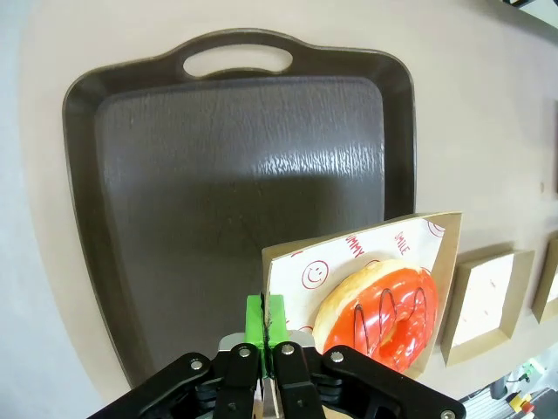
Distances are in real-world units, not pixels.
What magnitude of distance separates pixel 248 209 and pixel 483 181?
0.879ft

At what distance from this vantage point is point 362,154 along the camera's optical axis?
0.892 feet

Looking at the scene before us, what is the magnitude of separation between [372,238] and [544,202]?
382 mm

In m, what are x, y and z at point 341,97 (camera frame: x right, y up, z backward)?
(0.059, 0.103, -0.257)

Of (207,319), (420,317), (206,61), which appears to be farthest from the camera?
(207,319)

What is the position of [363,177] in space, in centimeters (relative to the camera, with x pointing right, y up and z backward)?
(8.1, 3.5, -27.7)

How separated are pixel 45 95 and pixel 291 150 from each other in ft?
0.748

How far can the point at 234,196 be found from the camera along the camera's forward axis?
26.3 cm

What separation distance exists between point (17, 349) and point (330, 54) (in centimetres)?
45.9

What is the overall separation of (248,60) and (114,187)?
154 millimetres

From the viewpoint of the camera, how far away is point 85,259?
23.2cm

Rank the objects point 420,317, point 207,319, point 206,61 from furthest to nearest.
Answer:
point 207,319 > point 206,61 > point 420,317

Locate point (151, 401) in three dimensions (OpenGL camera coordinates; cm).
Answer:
(-3.4, -5.2, -7.4)

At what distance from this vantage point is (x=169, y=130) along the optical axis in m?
0.242

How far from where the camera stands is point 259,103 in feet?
0.815

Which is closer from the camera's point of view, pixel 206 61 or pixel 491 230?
pixel 206 61

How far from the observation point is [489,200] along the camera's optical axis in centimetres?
31.5

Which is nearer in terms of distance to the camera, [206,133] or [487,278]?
[206,133]

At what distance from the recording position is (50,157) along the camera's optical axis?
0.750ft

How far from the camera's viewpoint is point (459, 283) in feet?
1.054

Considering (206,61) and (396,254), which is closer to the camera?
(396,254)

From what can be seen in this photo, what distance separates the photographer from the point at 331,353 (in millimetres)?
97

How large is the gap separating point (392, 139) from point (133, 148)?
0.738 ft
